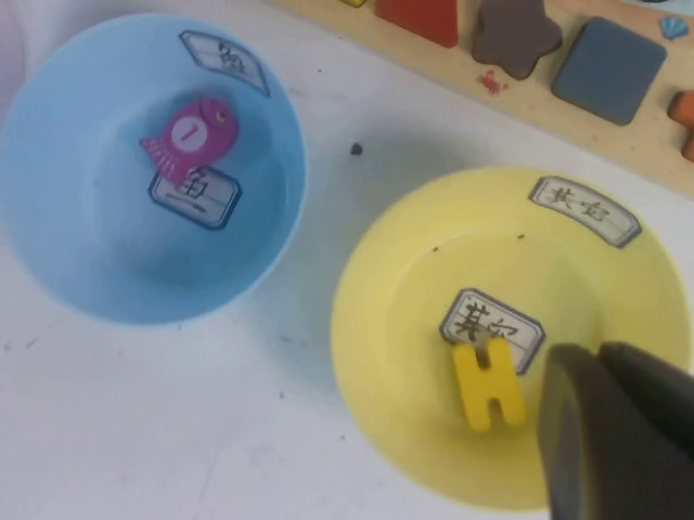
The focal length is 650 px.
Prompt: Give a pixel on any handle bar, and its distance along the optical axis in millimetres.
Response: No handle bar in view, so I can't say.

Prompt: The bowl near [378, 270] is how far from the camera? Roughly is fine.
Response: Approximately 246 millimetres.

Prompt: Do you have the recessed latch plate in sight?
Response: no

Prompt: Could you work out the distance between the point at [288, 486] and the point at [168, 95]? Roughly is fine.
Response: 172 millimetres

